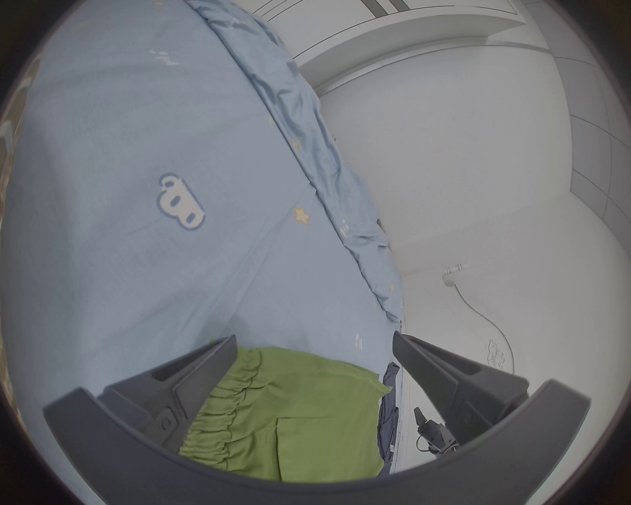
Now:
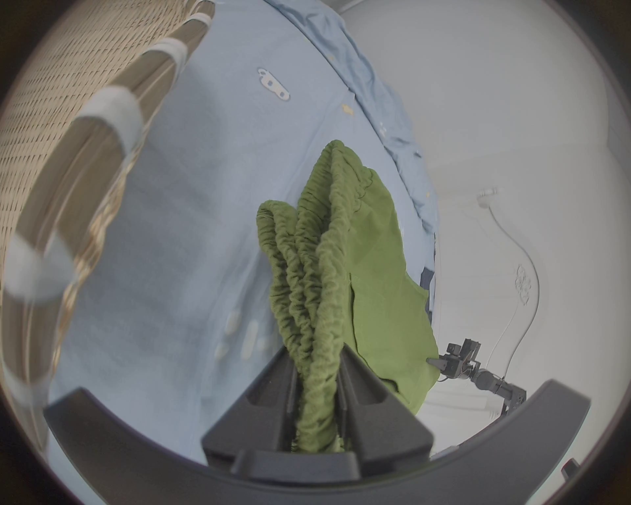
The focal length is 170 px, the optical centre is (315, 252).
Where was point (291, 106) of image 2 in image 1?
[199, 238]
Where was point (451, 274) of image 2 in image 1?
hidden
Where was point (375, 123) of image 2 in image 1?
[337, 222]
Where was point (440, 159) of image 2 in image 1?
[405, 239]
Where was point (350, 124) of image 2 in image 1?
[299, 235]
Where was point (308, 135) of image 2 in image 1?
[218, 284]
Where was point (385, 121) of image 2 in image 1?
[348, 219]
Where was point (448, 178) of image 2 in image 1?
[413, 257]
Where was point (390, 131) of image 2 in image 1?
[352, 229]
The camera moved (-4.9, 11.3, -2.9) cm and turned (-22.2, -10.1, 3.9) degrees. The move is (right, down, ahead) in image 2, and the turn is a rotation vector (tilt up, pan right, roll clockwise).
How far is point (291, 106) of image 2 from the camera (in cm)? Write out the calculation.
Match in image 1: (199, 238)
Lens distortion: too large to triangulate
Depth by eye ≈ 15.9 cm
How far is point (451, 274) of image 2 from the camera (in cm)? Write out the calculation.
Match in image 1: hidden, so can't triangulate
Depth by eye ≈ 87.6 cm
